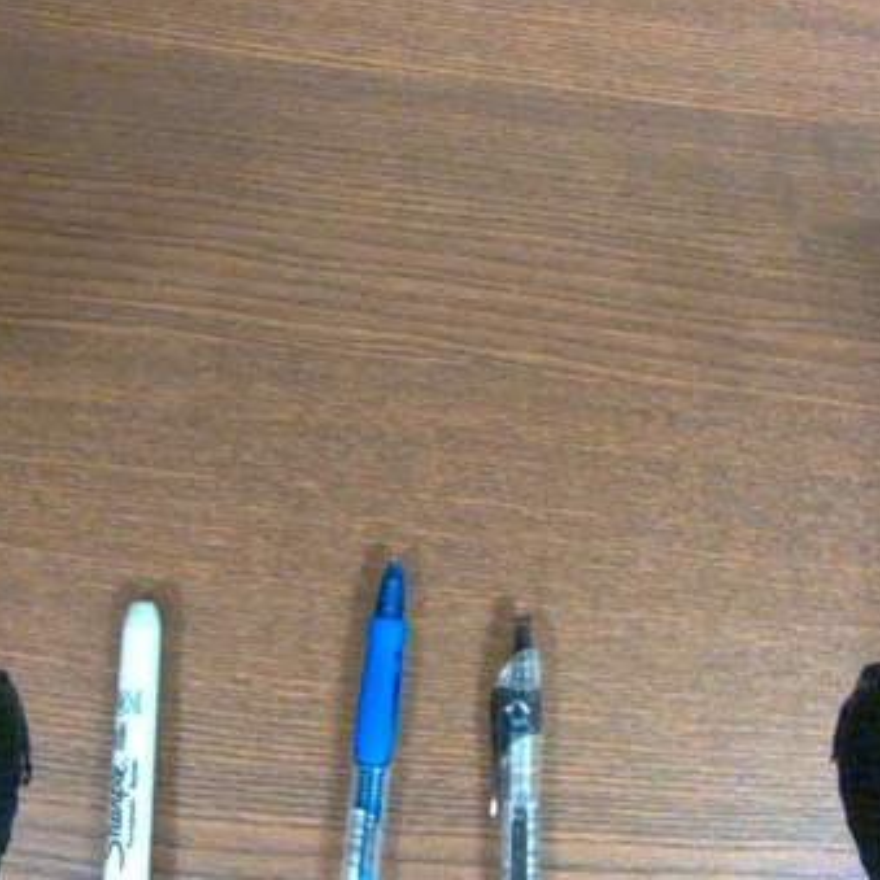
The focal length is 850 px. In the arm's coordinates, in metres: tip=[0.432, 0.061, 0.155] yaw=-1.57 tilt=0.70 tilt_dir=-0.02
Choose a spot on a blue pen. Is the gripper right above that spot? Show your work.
Blue pen: pixel (380, 722)
Going straight down, the gripper lands at: (431, 660)
Gap right in the picture ≈ -0.015 m
Gap up in the picture ≈ -0.017 m
Picture right, in the arm's axes = (cos(yaw), sin(yaw)) = (cos(-1.57), sin(-1.57)) = (0.001, -1.000)
Picture up, in the arm's axes = (-sin(yaw), cos(yaw)) = (1.000, 0.001)
Move = gap right · picture right + gap up · picture up = -0.015 · (0.001, -1.000) + (-0.017) · (1.000, 0.001) = (-0.017, 0.015) m
New position = tip + move = (0.432, 0.061) + (-0.017, 0.015) = (0.415, 0.076) m
Length of the move = √((-0.017)² + 0.015²) = 0.023 m
Lined up (within 0.02 m)? 0.023 ≥ 0.02, so no
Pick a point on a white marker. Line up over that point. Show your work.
White marker: pixel (136, 751)
Going straight down, the gripper lands at: (431, 660)
Gap right in the picture ≈ -0.083 m
Gap up in the picture ≈ -0.026 m
Picture right, in the arm's axes = (cos(yaw), sin(yaw)) = (cos(-1.57), sin(-1.57)) = (0.001, -1.000)
Picture up, in the arm's axes = (-sin(yaw), cos(yaw)) = (1.000, 0.001)
Move = gap right · picture right + gap up · picture up = -0.083 · (0.001, -1.000) + (-0.026) · (1.000, 0.001) = (-0.026, 0.083) m
New position = tip + move = (0.432, 0.061) + (-0.026, 0.083) = (0.406, 0.144) m
Length of the move = √((-0.026)² + 0.083²) = 0.087 m
Lined up to begin with (within 0.02 m)? 0.087 ≥ 0.02, so no
